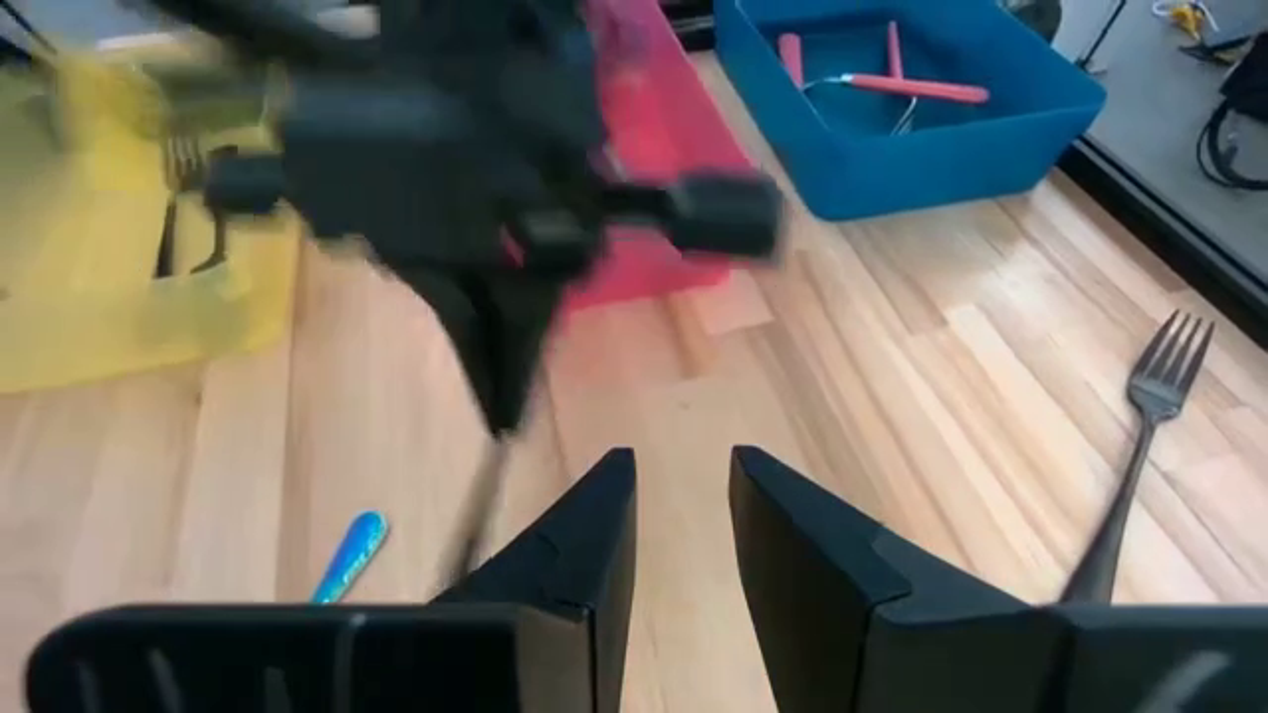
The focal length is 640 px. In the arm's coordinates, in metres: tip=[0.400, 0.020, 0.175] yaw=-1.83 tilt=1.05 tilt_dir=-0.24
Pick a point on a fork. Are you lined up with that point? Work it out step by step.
Fork: pixel (1169, 365)
Where the gripper would land if it went straight down: (670, 705)
Offset right in the picture ≈ 0.278 m
Offset up in the picture ≈ 0.163 m
Picture right, in the arm's axes = (cos(yaw), sin(yaw)) = (cos(-1.83), sin(-1.83)) = (-0.256, -0.967)
Picture up, in the arm's axes = (-sin(yaw), cos(yaw)) = (0.967, -0.256)
Move = offset right · picture right + offset up · picture up = 0.278 · (-0.256, -0.967) + 0.163 · (0.967, -0.256) = (0.086, -0.311) m
Target = tip + move = (0.400, 0.020) + (0.086, -0.311) = (0.486, -0.291) m
Length of the move = √(0.086² + (-0.311)²) = 0.323 m
Lined up (within 0.02 m)? 0.323 ≥ 0.02, so no
